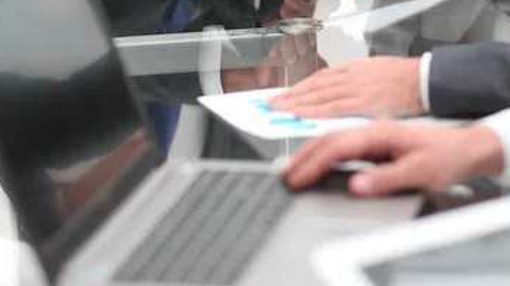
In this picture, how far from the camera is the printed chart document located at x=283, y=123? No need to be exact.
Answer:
The camera is separated from the printed chart document located at x=283, y=123 by 1.6 m.
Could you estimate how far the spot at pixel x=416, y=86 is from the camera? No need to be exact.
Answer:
The spot at pixel x=416, y=86 has a depth from the camera of 1.7 m.
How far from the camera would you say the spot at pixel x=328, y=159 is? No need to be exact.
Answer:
The range from the camera to the spot at pixel x=328, y=159 is 1.5 m.
